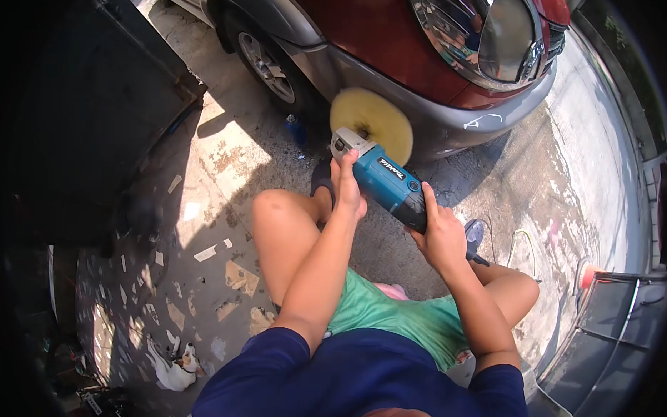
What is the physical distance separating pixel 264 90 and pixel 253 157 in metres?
0.379

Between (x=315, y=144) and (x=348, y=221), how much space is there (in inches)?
22.86

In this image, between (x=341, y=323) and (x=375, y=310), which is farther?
(x=375, y=310)

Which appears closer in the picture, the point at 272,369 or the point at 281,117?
the point at 272,369

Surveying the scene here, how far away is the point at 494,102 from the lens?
1.183 feet

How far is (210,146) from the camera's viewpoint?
39.68 inches

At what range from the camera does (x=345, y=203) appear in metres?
0.415

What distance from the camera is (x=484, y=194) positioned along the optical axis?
908mm

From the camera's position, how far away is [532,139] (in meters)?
1.039

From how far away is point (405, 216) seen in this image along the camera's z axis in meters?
0.408

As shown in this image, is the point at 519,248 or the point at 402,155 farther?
the point at 519,248

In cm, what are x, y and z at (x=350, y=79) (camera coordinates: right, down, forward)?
(3.7, -28.8, 43.0)

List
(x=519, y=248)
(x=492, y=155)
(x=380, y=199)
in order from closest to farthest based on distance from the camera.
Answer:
(x=380, y=199), (x=519, y=248), (x=492, y=155)

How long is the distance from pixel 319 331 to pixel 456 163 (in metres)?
0.940

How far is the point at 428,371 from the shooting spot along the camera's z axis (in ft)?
0.836

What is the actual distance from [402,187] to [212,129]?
1074 millimetres

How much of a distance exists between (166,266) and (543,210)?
8.102ft

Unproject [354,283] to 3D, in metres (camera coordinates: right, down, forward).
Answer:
(0.049, 0.176, 0.495)

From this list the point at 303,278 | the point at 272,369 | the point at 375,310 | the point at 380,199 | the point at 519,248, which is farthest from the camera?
the point at 519,248

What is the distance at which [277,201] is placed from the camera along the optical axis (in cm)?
42.2

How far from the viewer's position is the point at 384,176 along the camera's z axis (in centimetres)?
40.7

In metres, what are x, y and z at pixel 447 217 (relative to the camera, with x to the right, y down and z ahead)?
(0.209, 0.016, 0.366)

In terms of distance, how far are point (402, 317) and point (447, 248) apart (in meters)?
0.214
